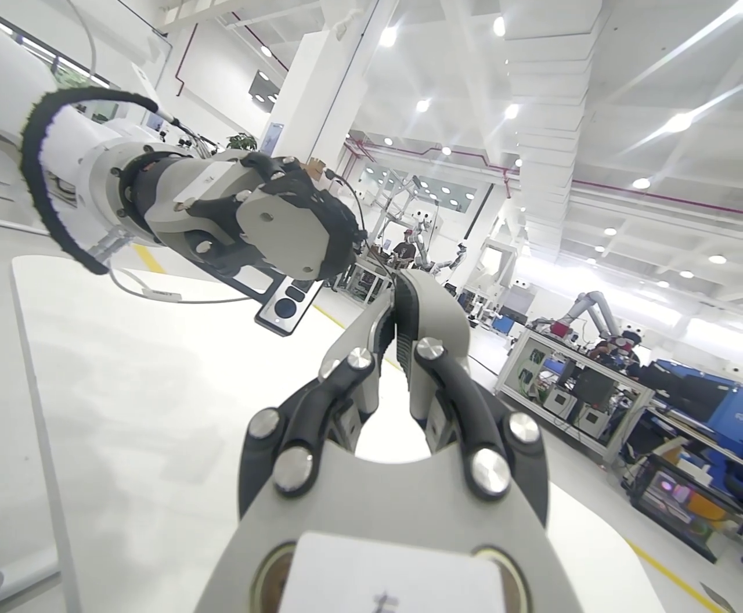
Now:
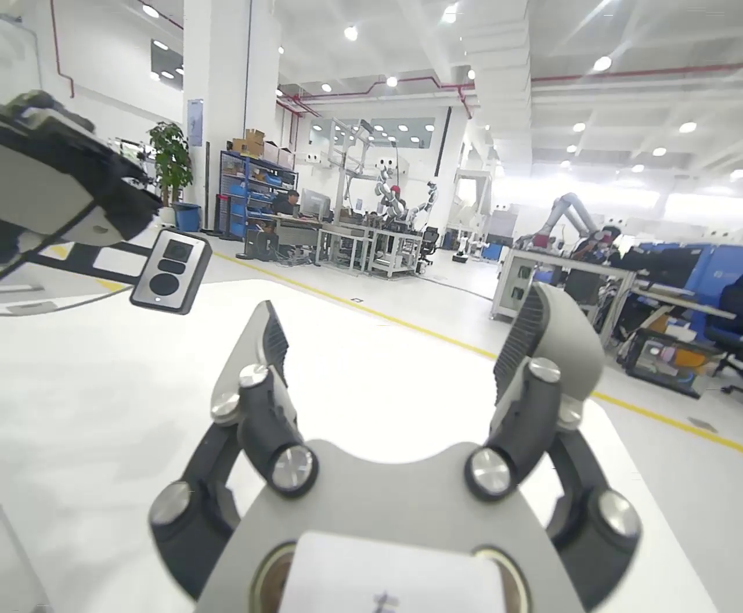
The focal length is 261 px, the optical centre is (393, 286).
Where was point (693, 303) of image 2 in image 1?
[712, 442]
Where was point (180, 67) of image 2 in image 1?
[273, 96]
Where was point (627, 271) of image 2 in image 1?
[645, 387]
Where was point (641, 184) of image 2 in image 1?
[664, 300]
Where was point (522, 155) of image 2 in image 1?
[551, 242]
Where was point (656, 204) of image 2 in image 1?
[677, 323]
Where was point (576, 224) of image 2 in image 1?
[598, 324]
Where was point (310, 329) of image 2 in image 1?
hidden
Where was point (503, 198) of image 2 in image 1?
[524, 275]
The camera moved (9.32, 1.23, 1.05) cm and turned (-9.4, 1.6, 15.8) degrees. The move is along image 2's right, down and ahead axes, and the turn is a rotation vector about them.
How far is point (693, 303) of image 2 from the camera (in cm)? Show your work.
In image 1: (712, 442)
Lens distortion: small
Without the rotation = (712, 442) rotated by (9.4, -1.6, -15.8) degrees = (701, 304)
Shift in x = 701 - 693 = 8 px, too small to triangulate
Estimated depth: about 229.6 cm
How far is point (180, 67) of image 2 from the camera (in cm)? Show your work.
In image 1: (273, 96)
Lens distortion: small
Without the rotation = (273, 96) rotated by (9.4, -1.6, -15.8) degrees = (185, 68)
Shift in x = 185 - 180 = 5 px, too small to triangulate
Estimated depth: about 563.8 cm
